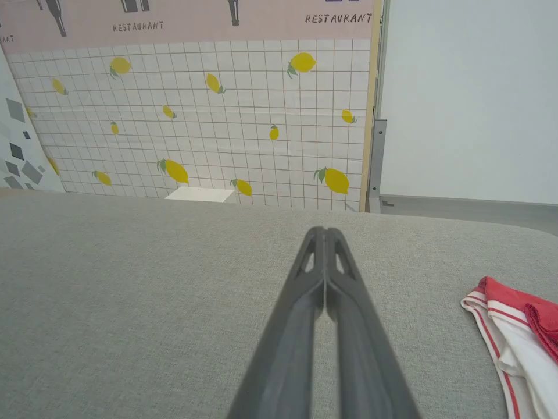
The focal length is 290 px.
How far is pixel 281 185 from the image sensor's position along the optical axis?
1.041m

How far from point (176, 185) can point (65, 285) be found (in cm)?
86.2

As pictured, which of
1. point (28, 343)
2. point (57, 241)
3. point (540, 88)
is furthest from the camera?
point (540, 88)

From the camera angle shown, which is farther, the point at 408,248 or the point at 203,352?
the point at 408,248

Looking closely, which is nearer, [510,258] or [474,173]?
[510,258]

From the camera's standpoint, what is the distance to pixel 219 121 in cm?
98.4

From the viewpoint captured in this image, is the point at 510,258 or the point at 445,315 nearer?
the point at 445,315

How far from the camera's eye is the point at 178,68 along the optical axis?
0.933 m

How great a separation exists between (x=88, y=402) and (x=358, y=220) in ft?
1.200

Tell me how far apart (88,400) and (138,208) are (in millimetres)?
340

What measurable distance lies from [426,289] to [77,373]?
0.331 metres

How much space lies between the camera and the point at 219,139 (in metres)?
1.020

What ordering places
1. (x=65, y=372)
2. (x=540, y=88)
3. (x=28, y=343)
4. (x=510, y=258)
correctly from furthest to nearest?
(x=540, y=88) > (x=510, y=258) > (x=28, y=343) > (x=65, y=372)

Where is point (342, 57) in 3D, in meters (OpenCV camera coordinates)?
(0.178, -0.427, 0.788)

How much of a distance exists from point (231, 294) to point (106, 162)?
1135 millimetres

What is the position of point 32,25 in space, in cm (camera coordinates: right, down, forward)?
(-81.5, -61.0, 99.5)

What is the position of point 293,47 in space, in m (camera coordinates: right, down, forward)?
(0.043, -0.461, 0.810)

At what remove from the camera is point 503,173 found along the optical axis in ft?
3.202

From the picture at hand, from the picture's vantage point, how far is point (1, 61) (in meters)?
1.104

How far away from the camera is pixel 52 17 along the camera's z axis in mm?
962

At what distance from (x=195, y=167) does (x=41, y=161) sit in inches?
29.05

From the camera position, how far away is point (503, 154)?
94.5cm

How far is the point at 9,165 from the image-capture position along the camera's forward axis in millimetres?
1398
